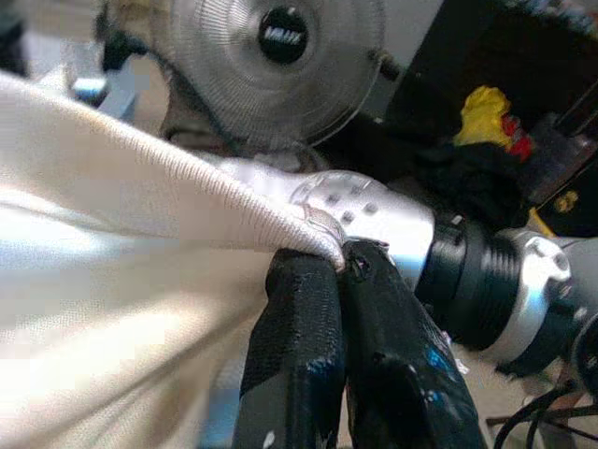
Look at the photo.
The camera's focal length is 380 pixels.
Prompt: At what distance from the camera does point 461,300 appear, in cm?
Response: 15.9

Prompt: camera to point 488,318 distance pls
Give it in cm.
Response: 16.2

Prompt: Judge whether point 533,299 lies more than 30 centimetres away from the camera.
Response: No

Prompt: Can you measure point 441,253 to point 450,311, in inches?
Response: 1.0

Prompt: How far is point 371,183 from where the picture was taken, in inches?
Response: 7.0

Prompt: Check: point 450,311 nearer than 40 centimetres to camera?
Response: Yes

